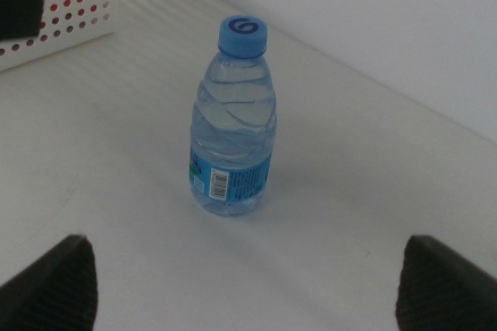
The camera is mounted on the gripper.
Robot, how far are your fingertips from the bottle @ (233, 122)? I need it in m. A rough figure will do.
0.24m
